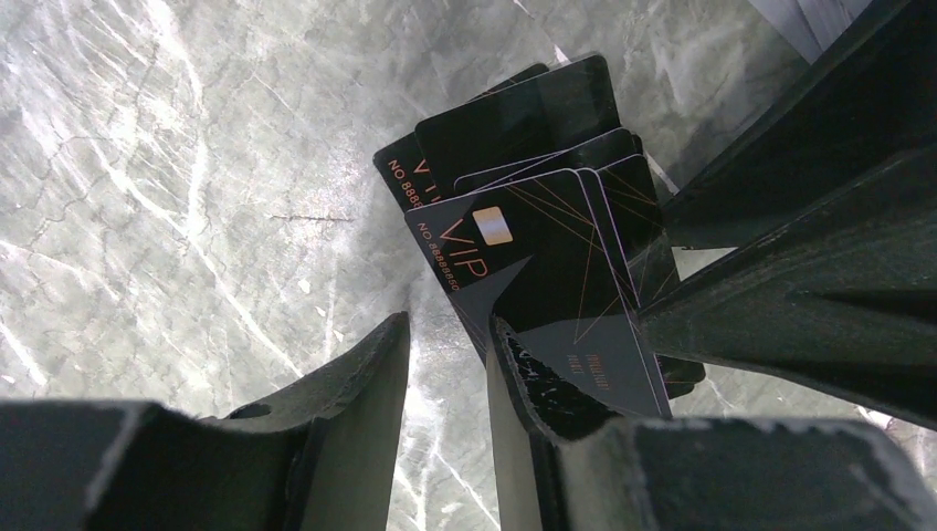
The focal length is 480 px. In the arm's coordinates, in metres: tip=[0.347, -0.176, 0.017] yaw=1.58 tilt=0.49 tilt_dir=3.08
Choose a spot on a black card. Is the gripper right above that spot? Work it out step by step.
Black card: at (545, 115)
Going straight down, the gripper lands at: (448, 312)
Offset right in the picture ≈ 0.027 m
Offset up in the picture ≈ 0.063 m
Picture right, in the arm's axes = (cos(yaw), sin(yaw)) = (cos(1.58), sin(1.58)) = (-0.009, 1.000)
Picture up, in the arm's axes = (-sin(yaw), cos(yaw)) = (-1.000, -0.009)
Move = offset right × picture right + offset up × picture up = 0.027 × (-0.009, 1.000) + 0.063 × (-1.000, -0.009) = (-0.063, 0.026) m
Target = tip + move = (0.347, -0.176) + (-0.063, 0.026) = (0.284, -0.150) m
Distance to move = √((-0.063)² + 0.026²) = 0.068 m
Lined up (within 0.02 m)? 0.068 ≥ 0.02, so no
